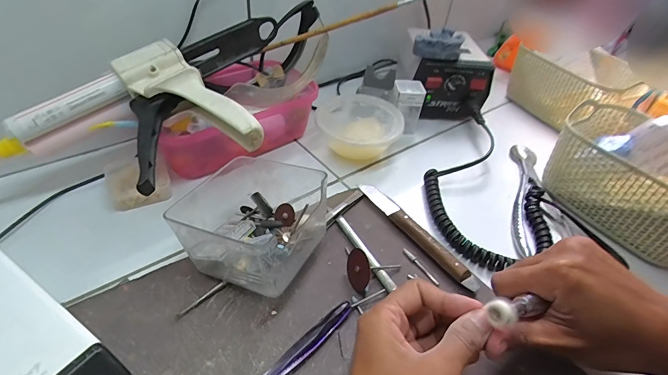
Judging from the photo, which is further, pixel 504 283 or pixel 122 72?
pixel 122 72

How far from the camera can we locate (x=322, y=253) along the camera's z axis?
0.334 m

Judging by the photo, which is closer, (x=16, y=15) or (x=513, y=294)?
(x=513, y=294)

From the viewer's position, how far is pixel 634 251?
0.361 m

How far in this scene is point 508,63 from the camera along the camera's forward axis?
0.676 meters

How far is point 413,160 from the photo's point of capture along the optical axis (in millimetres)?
564

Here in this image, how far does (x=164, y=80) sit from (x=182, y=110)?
33mm

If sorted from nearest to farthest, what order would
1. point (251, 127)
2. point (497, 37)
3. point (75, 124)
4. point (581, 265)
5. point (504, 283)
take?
point (581, 265), point (504, 283), point (251, 127), point (75, 124), point (497, 37)

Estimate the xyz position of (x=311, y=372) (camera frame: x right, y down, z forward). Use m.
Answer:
(-0.015, 0.129, 0.259)

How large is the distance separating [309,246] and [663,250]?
32.3 cm

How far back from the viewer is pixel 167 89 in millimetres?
328

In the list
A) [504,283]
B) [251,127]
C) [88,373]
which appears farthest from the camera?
[251,127]

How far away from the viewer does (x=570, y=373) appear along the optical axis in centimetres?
26.4

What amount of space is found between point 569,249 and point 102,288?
13.54 inches

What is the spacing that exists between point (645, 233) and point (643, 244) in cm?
1.2

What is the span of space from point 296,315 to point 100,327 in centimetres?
14.0

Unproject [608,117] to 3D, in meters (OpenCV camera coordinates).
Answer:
(0.312, -0.080, 0.423)

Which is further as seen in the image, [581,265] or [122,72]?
[122,72]

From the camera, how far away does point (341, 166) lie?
0.431 metres

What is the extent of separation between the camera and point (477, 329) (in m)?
0.227

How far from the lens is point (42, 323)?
0.200 m

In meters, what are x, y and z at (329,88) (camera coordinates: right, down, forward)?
(-0.007, -0.149, 0.561)

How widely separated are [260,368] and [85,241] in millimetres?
214
